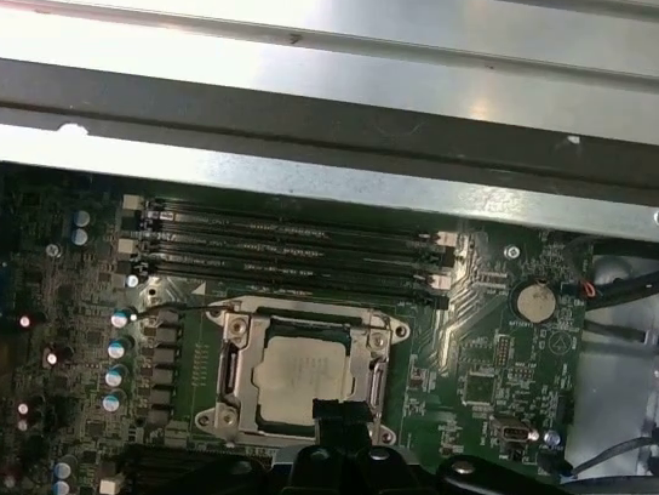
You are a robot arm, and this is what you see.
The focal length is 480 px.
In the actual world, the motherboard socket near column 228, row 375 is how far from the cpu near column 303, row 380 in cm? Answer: 3.8 cm
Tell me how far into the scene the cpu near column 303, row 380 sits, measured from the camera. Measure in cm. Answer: 23.9 cm
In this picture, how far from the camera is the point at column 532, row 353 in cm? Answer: 25.7 cm
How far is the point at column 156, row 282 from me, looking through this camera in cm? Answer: 23.8 cm
